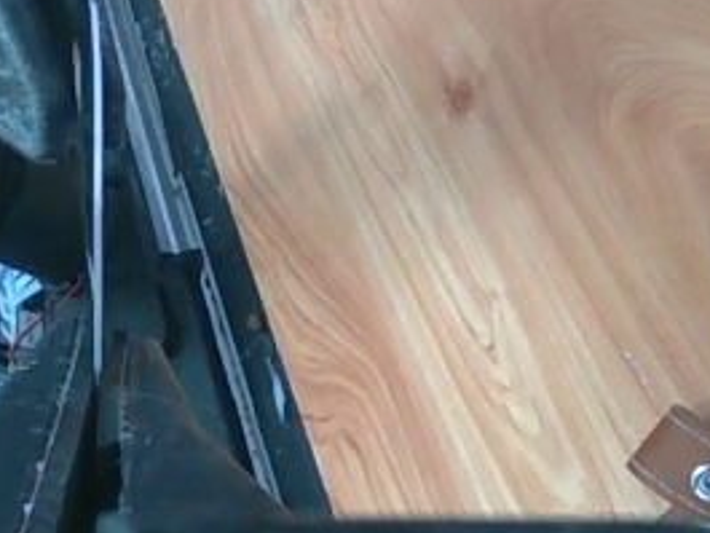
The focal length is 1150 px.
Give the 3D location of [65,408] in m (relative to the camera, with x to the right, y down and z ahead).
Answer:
(-0.028, 0.014, 0.107)

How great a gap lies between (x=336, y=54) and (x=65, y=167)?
138mm

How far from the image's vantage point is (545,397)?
1.212ft

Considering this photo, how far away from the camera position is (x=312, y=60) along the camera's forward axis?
0.51 meters

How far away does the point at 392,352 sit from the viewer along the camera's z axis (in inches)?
16.46

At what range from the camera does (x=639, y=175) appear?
1.224 ft

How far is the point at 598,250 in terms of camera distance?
0.37 metres

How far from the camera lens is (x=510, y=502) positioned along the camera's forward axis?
36.6 cm

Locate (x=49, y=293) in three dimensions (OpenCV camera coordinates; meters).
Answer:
(-0.156, 0.014, 0.571)

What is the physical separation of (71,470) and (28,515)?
13 millimetres

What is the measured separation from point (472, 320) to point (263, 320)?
10.6cm

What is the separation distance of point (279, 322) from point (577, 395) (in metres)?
0.14

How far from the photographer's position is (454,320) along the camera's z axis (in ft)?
1.32

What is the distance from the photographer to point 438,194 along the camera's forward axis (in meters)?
0.43

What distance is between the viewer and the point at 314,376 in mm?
441

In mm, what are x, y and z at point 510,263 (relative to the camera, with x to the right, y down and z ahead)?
(49, -1, 397)
